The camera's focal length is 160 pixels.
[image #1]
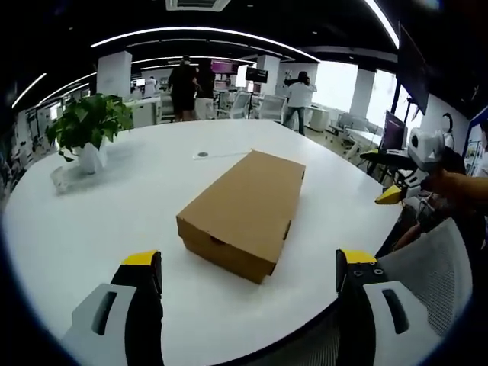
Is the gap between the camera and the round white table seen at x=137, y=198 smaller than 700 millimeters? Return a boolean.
True
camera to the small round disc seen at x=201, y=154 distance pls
588 millimeters
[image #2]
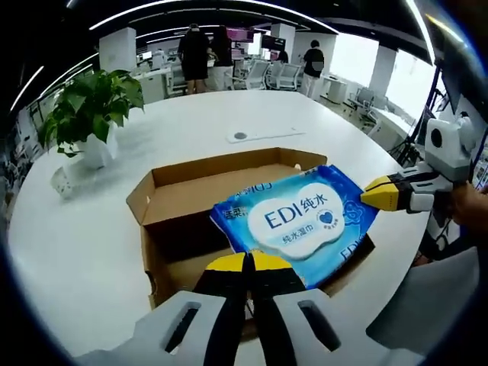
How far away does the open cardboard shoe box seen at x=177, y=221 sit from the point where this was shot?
189 millimeters
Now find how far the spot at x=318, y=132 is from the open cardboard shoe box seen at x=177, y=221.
600 millimeters
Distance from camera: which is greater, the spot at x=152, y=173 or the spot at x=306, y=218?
The spot at x=152, y=173
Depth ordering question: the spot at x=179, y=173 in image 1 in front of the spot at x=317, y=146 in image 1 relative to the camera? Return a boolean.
True
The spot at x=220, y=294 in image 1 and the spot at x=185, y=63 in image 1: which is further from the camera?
The spot at x=185, y=63 in image 1
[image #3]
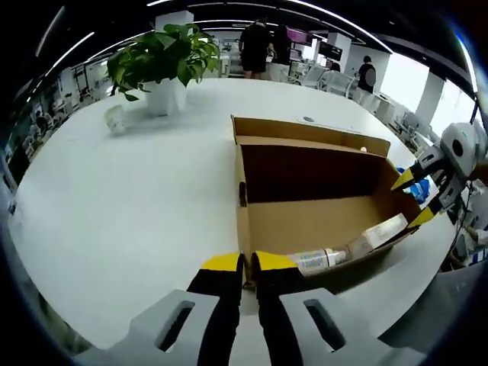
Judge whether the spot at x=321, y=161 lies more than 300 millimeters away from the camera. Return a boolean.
False
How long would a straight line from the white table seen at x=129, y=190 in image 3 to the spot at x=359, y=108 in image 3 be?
1227 millimeters
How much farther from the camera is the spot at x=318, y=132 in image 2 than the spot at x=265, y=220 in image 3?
364 millimeters
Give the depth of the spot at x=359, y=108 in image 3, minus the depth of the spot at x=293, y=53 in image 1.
-3862 millimeters
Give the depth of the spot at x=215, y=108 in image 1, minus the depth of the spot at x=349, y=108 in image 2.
-1012 millimeters
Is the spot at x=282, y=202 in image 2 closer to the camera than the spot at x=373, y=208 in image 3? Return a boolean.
True
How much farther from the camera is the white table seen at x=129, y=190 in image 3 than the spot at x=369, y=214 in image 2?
89 millimeters
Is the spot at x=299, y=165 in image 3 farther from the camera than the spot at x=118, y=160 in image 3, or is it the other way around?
The spot at x=118, y=160 in image 3
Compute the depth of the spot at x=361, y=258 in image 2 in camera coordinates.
171 millimeters
